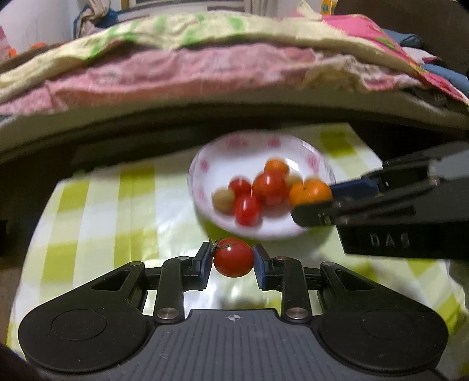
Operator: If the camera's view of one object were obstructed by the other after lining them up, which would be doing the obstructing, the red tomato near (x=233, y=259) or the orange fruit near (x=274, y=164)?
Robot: The red tomato
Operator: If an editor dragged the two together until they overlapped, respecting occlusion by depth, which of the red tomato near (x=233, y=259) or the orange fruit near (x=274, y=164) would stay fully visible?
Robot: The red tomato
